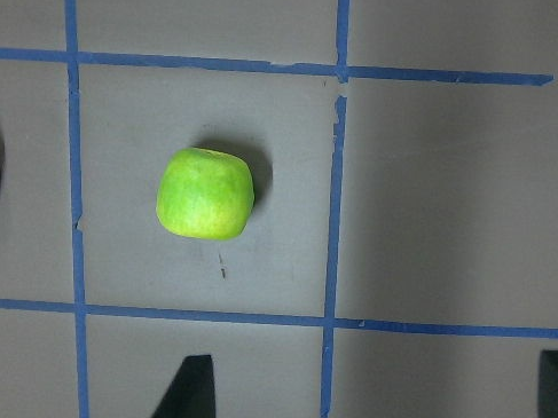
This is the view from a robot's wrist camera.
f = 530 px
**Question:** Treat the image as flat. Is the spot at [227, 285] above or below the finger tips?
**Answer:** above

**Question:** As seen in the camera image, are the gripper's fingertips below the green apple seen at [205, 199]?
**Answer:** yes

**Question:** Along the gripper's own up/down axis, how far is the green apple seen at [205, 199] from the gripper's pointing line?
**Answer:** up 0.006 meters

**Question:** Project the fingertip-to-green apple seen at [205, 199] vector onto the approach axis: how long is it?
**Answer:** 0.261 meters

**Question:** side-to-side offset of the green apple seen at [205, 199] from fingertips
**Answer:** left 0.114 meters

